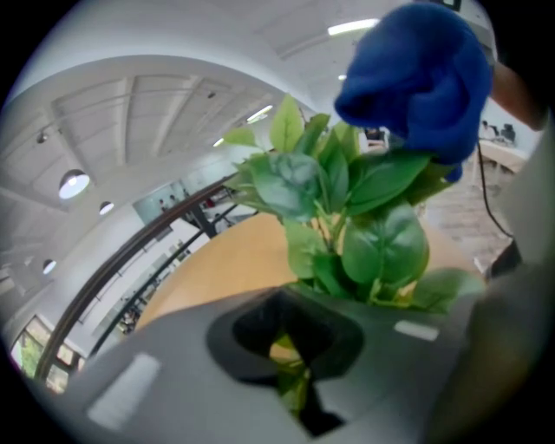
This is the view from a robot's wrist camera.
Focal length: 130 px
How much extra distance from the camera does the spot at pixel (174,186) have compared with the spot at pixel (220,281) (cm)? Round it. Digits only. 352
Tell me which of the spot at pixel (218,210) and the spot at pixel (250,249) is more distant from the lens. spot at pixel (218,210)
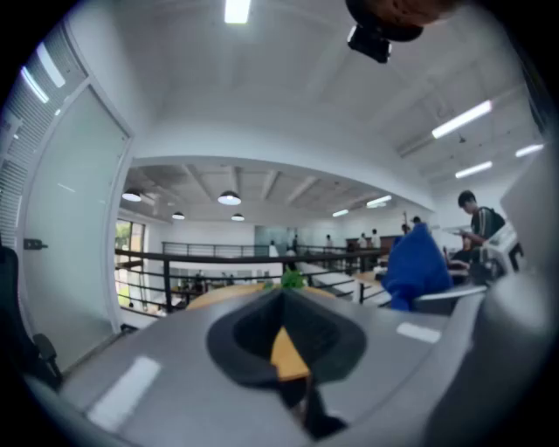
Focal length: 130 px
How much extra distance from the camera does the spot at pixel (365,132) have compared with the spot at pixel (211,146) (cm)? Round it. Digits only. 84
Tell me which of the spot at pixel (343,127) and the spot at pixel (280,204) is more distant from the lens. spot at pixel (280,204)
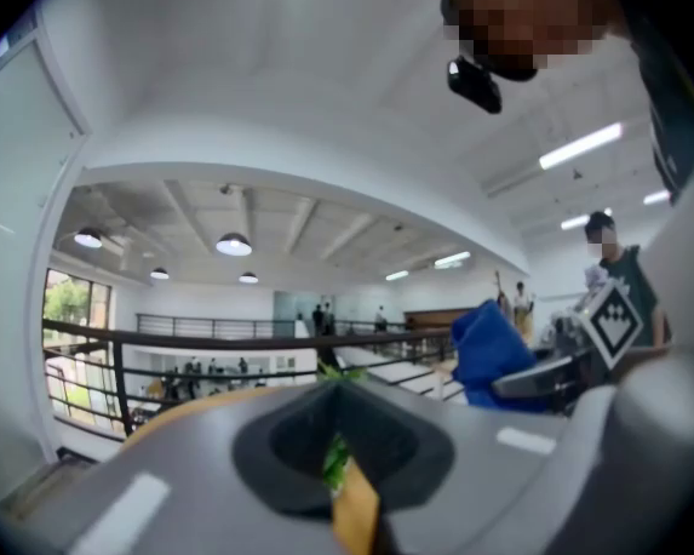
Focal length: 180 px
How much extra distance from the camera does the spot at pixel (193,210) have compared with the spot at pixel (483,238) (cm)? Round it. Digits only. 60
Tell me which of the spot at pixel (459,183) and the spot at pixel (213,199) is more distant from the lens. spot at pixel (213,199)
